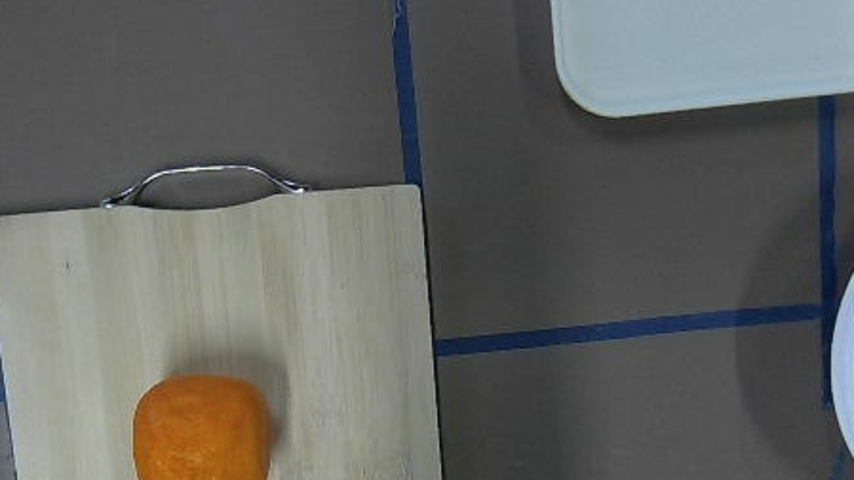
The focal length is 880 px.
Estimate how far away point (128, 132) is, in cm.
48.6
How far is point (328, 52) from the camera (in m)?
0.486
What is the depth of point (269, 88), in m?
0.487
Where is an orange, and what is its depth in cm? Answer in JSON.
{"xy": [200, 423], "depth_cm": 43.4}
